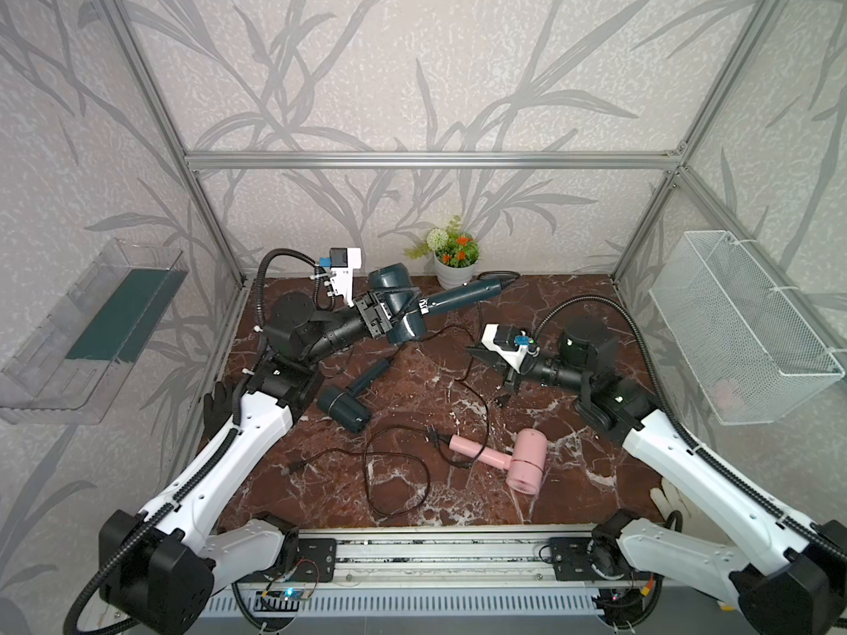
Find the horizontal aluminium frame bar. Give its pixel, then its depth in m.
(662, 159), 0.951 m
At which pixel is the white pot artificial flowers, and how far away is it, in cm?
(455, 254), 107.7 cm
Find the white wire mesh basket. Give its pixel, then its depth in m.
(750, 354), 0.646 m
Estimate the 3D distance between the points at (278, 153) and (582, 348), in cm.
81.8
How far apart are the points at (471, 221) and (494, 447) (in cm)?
60.8
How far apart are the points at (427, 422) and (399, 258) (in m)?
0.514
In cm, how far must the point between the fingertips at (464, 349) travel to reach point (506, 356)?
11.0
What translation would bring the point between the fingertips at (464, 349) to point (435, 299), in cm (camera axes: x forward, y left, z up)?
-5.3, 5.2, 8.4
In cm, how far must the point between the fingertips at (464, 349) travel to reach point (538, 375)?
13.1
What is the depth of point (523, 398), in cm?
97.0
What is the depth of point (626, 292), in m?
1.245
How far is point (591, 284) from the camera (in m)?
1.218
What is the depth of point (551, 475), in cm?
85.5
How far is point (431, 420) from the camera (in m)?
0.935
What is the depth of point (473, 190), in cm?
105.5
